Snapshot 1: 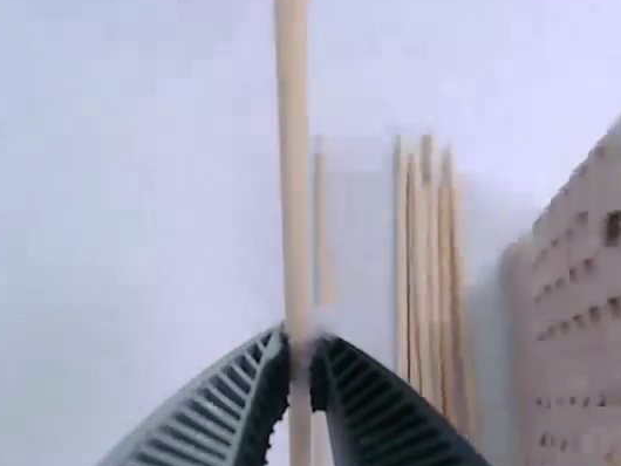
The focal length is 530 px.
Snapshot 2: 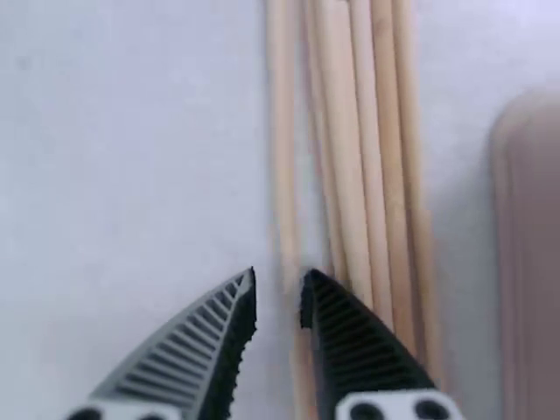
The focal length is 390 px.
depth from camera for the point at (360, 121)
The camera is 4.7 inches from the point at (360, 121).
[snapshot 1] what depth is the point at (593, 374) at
About 6.4 inches.
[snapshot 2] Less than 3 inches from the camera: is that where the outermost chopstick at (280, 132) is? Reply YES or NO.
NO
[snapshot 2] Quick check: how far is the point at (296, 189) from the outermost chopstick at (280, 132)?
~0.7 inches
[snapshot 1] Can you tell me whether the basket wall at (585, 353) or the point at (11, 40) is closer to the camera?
The closer one is the basket wall at (585, 353).
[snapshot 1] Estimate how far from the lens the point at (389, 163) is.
The camera is 12.3 inches from the point at (389, 163).
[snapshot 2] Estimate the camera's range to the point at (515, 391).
It's about 5.0 inches away.
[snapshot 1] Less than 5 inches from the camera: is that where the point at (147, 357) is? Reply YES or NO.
NO
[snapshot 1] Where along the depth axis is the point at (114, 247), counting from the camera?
It's roughly 12.8 inches from the lens.
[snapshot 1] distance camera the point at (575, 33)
Maybe 12.4 inches.
